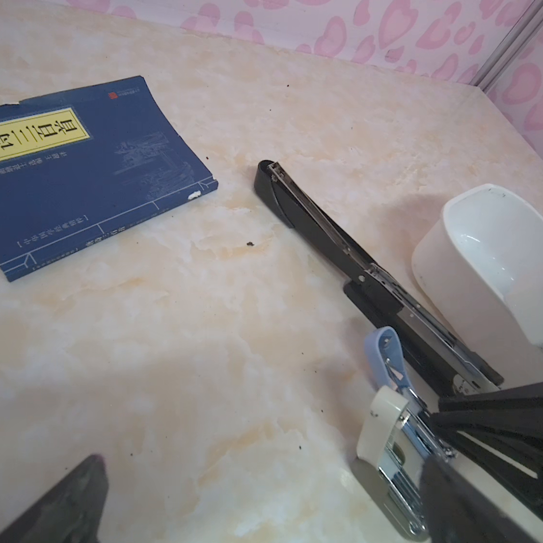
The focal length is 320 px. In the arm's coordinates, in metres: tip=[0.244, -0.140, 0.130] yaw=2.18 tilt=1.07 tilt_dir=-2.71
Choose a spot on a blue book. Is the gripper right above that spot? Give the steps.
Blue book: at (61, 167)
Spot straight below the gripper: (193, 496)
Gap right in the picture ≈ -0.128 m
Gap up in the picture ≈ 0.209 m
Picture right, in the arm's axes = (cos(yaw), sin(yaw)) = (cos(2.18), sin(2.18)) = (-0.572, 0.820)
Picture up, in the arm's axes = (-sin(yaw), cos(yaw)) = (-0.820, -0.572)
Move = gap right × picture right + gap up × picture up = -0.128 × (-0.572, 0.820) + 0.209 × (-0.820, -0.572) = (-0.098, -0.225) m
Target = tip + move = (0.244, -0.140) + (-0.098, -0.225) = (0.146, -0.365) m
Distance to move = √((-0.098)² + (-0.225)²) = 0.245 m
Lined up (within 0.02 m)? 0.245 ≥ 0.02, so no
